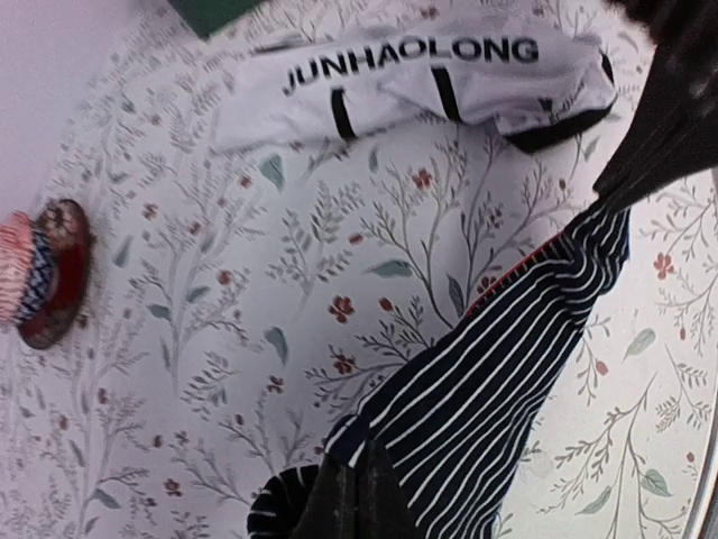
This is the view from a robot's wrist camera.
<question>Does the gap between the lens and the surface at (443, 276) exceed 39 cm?</question>
<answer>no</answer>
<question>Depth of the surface at (211, 38) from the viewer?</question>
<answer>35.5 cm</answer>
<question>So how far is the surface at (236, 339) from the surface at (512, 332)?</question>
<answer>18.6 cm</answer>
<question>Let me know whether the surface at (236, 339) is farther from the camera than 40 cm.</question>
<answer>no</answer>
<question>What is the Euclidean distance between the surface at (443, 276) and the surface at (222, 121)?</question>
<answer>21.8 cm</answer>
